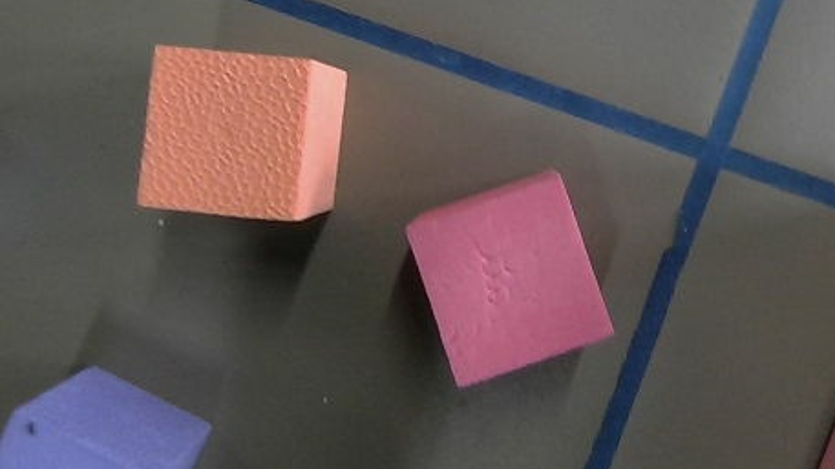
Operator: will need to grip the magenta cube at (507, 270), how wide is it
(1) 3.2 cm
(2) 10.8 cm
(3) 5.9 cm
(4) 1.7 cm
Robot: (3)
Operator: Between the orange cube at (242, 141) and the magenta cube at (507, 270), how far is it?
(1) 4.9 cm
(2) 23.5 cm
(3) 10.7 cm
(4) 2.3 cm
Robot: (3)
